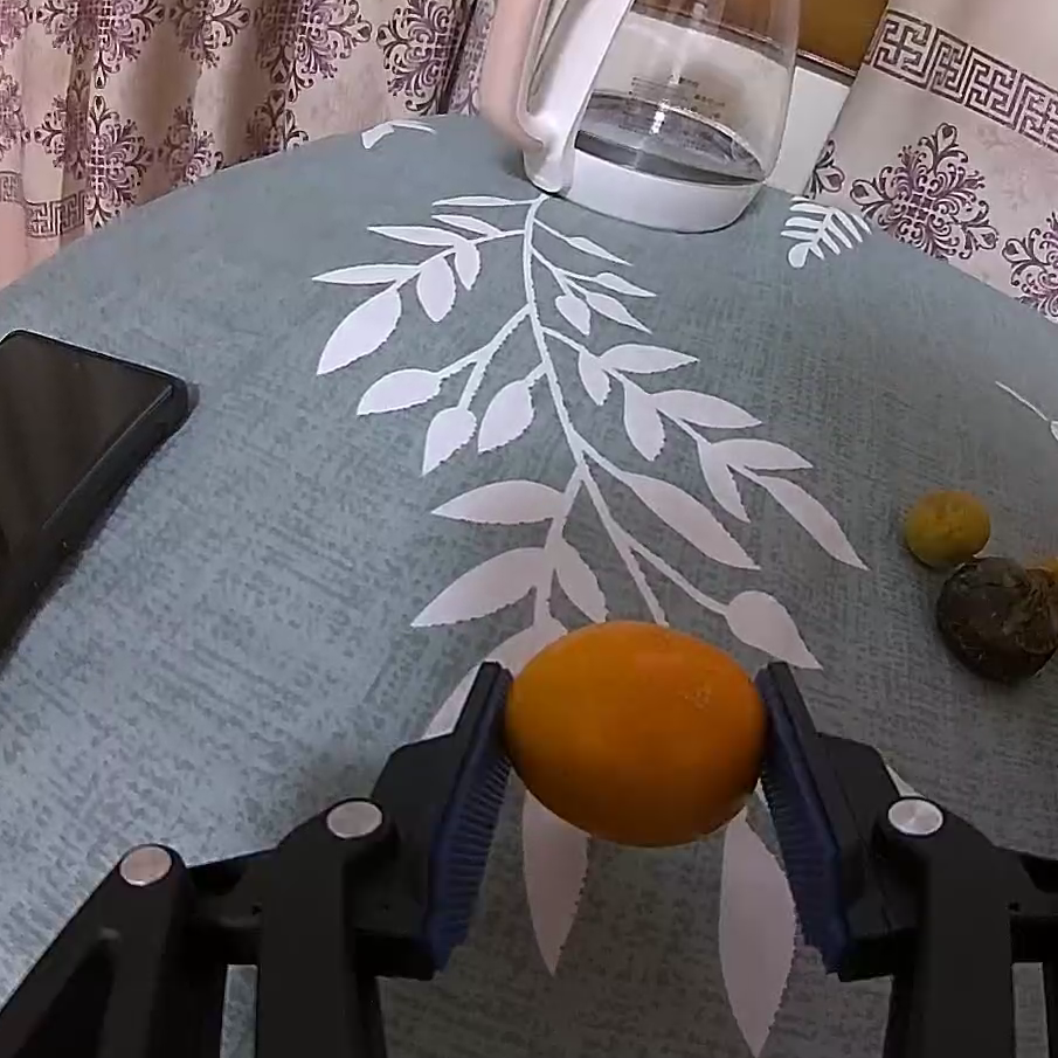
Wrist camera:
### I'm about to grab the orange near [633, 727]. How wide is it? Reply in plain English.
The orange near [633, 727] has a width of 3.8 centimetres.

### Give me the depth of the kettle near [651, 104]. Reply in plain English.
The kettle near [651, 104] appears at a camera distance of 34.7 centimetres.

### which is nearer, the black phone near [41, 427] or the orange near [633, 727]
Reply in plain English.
For the black phone near [41, 427] versus the orange near [633, 727], closer to the camera is the orange.

